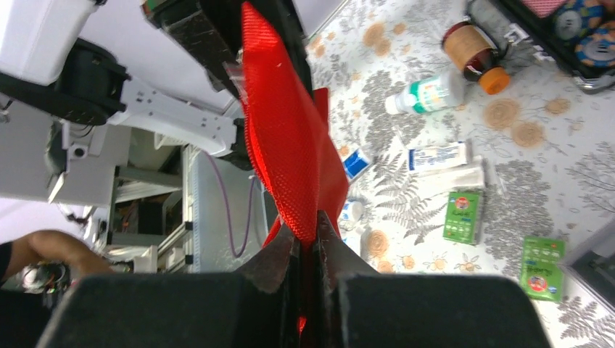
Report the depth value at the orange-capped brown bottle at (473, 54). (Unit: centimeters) Roughly 37.0 centimeters.
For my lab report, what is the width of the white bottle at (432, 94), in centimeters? Roughly 4.2 centimeters.
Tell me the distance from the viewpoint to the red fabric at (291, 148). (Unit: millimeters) Roughly 119 millimeters.
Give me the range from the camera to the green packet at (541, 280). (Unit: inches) Roughly 11.8 inches.
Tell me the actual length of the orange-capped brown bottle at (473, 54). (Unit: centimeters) Roughly 10.3 centimeters.
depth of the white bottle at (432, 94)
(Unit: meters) Roughly 0.403 meters.
